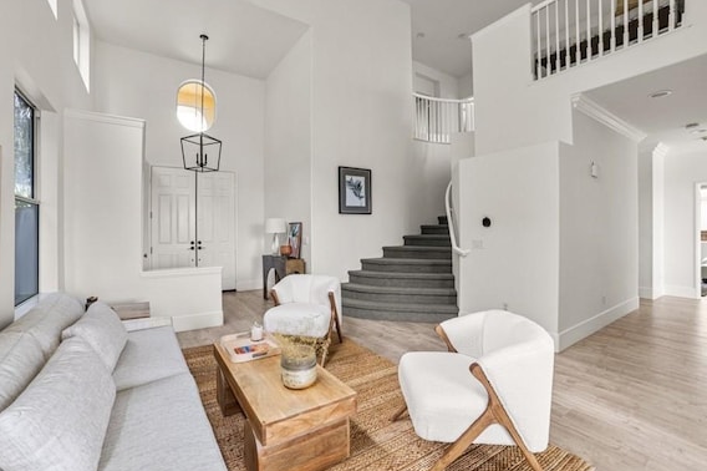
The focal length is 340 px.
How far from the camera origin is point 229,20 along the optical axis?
5.21 m

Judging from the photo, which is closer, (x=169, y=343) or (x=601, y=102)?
(x=169, y=343)

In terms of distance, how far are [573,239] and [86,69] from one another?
683 centimetres

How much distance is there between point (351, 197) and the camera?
18.7ft

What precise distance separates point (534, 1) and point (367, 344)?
705cm

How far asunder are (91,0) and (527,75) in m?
5.90

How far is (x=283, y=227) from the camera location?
5961 millimetres

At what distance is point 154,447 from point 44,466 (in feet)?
1.18

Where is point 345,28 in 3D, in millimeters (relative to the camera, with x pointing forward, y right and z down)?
(5743, -143, -3519)

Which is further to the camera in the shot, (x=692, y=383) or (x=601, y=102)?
(x=601, y=102)

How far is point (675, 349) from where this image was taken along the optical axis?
11.7 feet

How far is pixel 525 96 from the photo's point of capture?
4.03m

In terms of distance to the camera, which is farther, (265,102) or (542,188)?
(265,102)

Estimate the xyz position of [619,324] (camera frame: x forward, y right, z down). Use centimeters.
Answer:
(447, 343, 115)

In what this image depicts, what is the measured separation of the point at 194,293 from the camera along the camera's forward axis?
433 cm

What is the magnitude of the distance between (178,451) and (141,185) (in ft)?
11.7

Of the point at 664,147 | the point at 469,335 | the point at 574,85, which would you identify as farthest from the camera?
the point at 664,147

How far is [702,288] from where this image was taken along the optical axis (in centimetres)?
675

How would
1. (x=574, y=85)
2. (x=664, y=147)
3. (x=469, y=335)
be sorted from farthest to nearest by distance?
1. (x=664, y=147)
2. (x=574, y=85)
3. (x=469, y=335)

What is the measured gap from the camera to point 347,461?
1.86 metres

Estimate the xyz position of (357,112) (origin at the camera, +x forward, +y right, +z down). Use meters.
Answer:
(5.84, 0.07, -2.11)

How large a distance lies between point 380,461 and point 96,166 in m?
4.09

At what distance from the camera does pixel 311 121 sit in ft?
17.6
